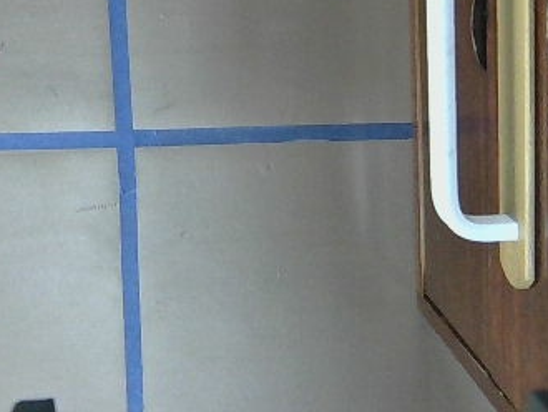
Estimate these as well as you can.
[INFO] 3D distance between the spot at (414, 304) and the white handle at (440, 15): 0.239 m.
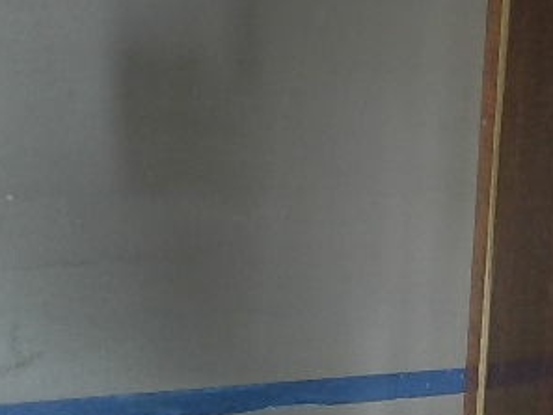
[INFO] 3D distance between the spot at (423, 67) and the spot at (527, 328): 0.086 m.
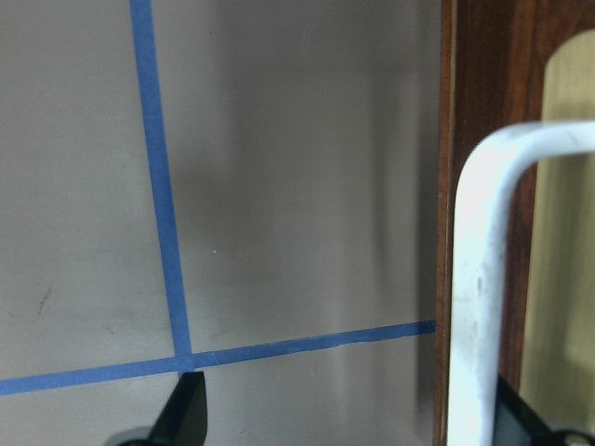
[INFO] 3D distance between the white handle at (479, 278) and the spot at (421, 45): 0.172 m.
